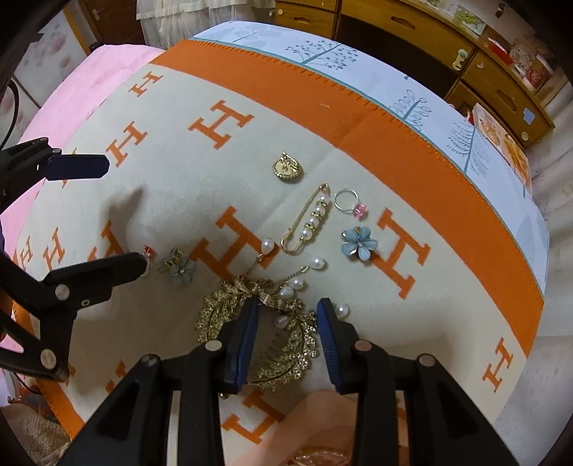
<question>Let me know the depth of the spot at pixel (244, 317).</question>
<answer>approximately 10.0 cm</answer>
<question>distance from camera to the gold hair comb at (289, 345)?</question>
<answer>approximately 12.2 cm</answer>
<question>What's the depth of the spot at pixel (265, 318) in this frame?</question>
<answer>approximately 12.6 cm</answer>
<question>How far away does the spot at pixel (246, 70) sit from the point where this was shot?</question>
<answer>approximately 17.8 cm</answer>
